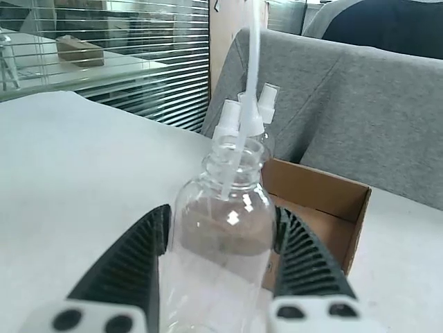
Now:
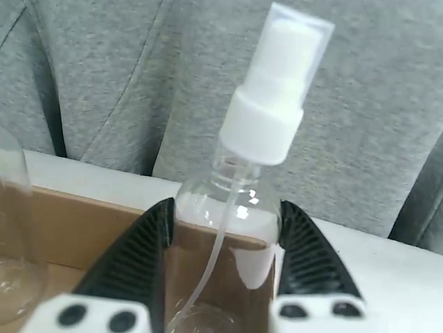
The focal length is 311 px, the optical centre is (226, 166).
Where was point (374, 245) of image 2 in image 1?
[432, 211]
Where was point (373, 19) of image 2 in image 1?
[430, 91]
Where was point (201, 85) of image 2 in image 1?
[338, 116]
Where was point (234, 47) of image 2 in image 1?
[358, 100]
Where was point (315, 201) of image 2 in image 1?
[398, 184]
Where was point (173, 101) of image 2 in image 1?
[321, 124]
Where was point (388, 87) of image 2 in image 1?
[439, 122]
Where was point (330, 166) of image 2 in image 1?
[408, 163]
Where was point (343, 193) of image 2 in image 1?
[415, 180]
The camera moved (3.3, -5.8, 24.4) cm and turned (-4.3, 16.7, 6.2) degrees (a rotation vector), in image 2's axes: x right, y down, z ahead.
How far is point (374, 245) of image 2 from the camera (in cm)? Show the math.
Same point in image 1: (432, 211)
Lens distortion: small
Without the rotation = (432, 211) rotated by (4.3, -16.7, -6.2) degrees = (321, 168)
Shift in y = 168 − 245 = -77 px
Pixels from centre = 168 − 166 = 2 px
Depth = (focal length × move down − pixels from centre × move ahead) ÷ shift = (311 × (-5.8) − 2 × 24.4) ÷ (-77) = (-1803.8 − 48.8) ÷ (-77) = -1852.6 ÷ (-77) = 24.1 cm
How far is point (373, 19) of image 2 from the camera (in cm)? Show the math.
Same point in image 1: (430, 91)
Lens distortion: small
Without the rotation = (430, 91) rotated by (4.3, -16.7, -6.2) degrees = (312, 62)
Shift in x = 312 − 373 = -61 px
Pixels from centre = 312 − 226 = 86 px
Depth = (focal length × move right − pixels from centre × move ahead) ÷ shift = (311 × 3.3 − 86 × 24.4) ÷ (-61) = (1026.3 − 2098.4) ÷ (-61) = -1072.1 ÷ (-61) = 17.6 cm
